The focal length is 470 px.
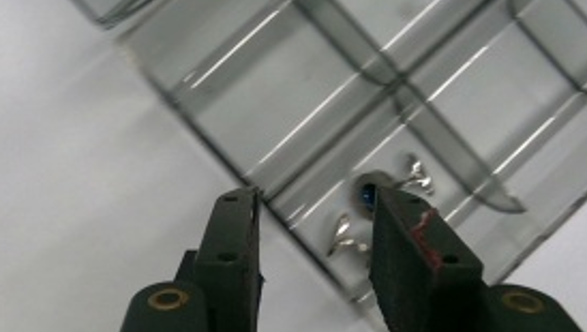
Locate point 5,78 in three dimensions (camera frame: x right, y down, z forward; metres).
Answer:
(-0.106, -0.032, 0.167)

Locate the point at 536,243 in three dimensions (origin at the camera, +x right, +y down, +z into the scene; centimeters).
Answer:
(9.2, 2.9, 17.8)

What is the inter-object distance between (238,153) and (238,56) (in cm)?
3.6

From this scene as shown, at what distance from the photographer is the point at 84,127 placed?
16.8 cm

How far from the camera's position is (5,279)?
0.527 feet

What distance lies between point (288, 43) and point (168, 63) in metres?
0.04

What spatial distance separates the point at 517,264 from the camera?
0.580 ft

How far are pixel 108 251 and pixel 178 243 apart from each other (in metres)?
0.03

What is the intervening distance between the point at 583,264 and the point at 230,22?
6.37 inches

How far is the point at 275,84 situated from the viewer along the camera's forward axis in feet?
0.57

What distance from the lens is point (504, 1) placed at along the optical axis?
18.4 cm

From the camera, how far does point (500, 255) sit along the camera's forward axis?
175 millimetres

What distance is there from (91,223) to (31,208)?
0.02 metres

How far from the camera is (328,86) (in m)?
0.18

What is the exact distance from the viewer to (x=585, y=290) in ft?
0.58

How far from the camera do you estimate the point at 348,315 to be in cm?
17.0

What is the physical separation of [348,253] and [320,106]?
5.6cm

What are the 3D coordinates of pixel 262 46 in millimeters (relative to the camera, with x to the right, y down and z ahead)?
(-12, -44, 175)
